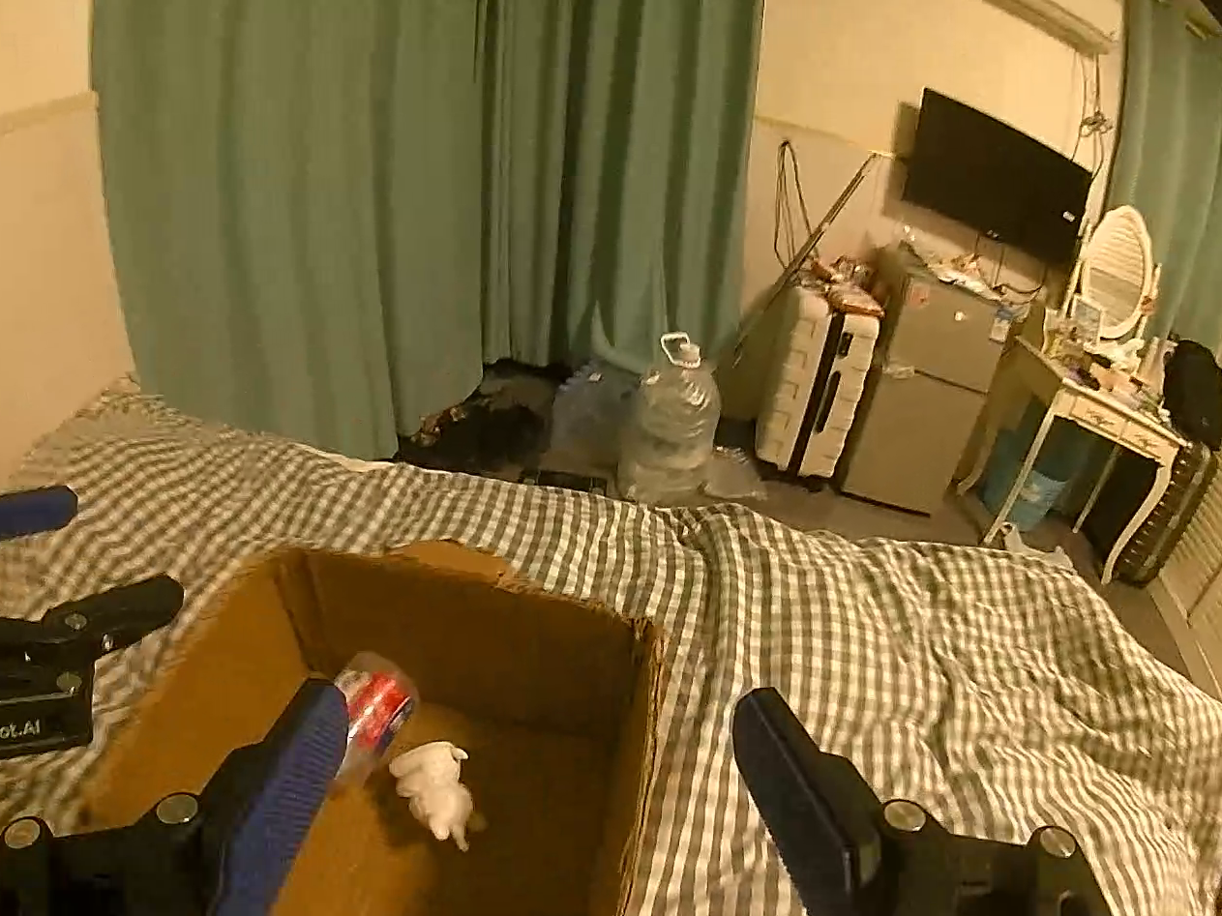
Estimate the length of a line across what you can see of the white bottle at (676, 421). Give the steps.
Real size ≈ 25.5 cm
Edges: (633, 407), (714, 434)
Apparent size = √((714 − 633)² + (434 − 407)²) = 85 px
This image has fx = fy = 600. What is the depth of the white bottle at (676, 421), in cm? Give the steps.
Depth = focal length × real size / apparent size = 600 × 25.5 / 85 = 180.0 cm
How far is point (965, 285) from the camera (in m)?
1.37
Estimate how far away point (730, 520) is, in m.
0.63
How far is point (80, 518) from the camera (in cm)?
45.9
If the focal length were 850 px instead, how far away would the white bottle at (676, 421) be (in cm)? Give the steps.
Depth = focal length × real size / apparent size = 850 × 25.5 / 85 = 255.0 cm
